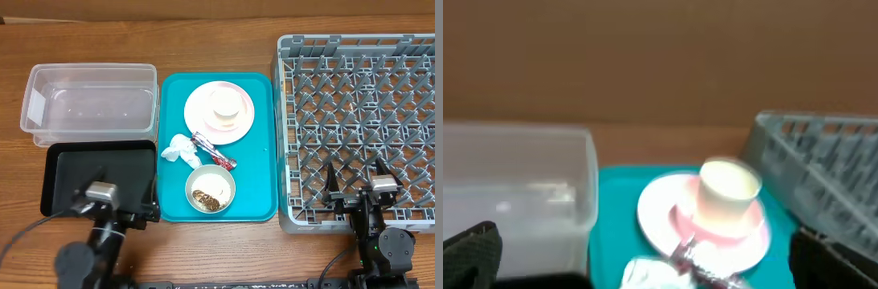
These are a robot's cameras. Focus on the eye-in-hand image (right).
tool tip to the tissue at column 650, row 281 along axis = 12.7 centimeters
